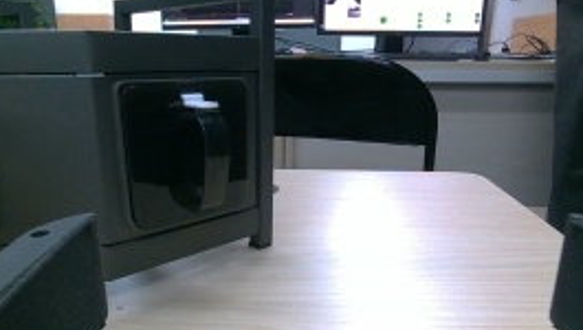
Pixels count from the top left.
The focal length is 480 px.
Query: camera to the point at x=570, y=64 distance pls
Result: approx. 129 cm
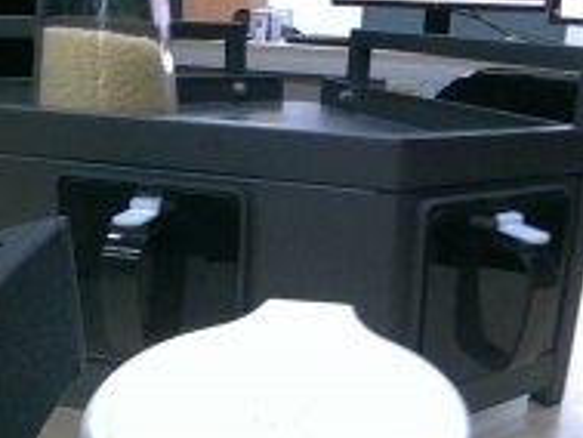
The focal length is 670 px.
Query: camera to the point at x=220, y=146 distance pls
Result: approx. 22 cm
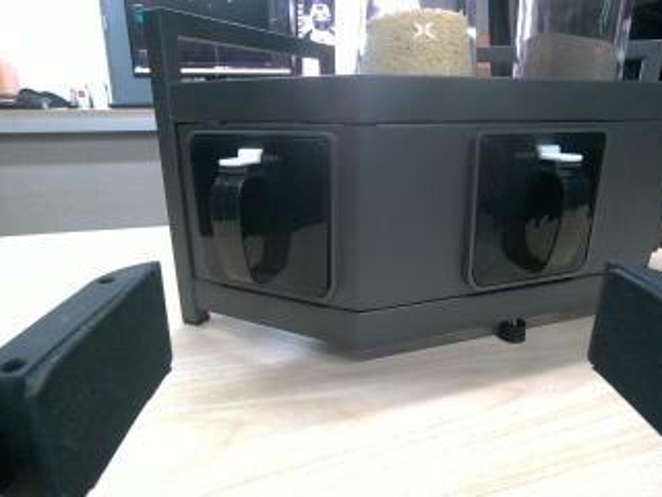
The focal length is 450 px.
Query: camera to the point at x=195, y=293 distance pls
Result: approx. 24 cm
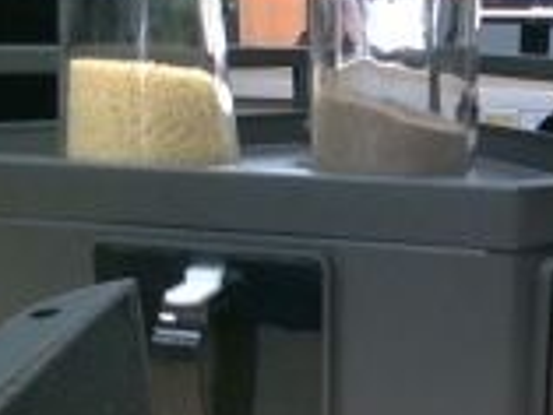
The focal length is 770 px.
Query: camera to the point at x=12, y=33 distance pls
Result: approx. 169 cm
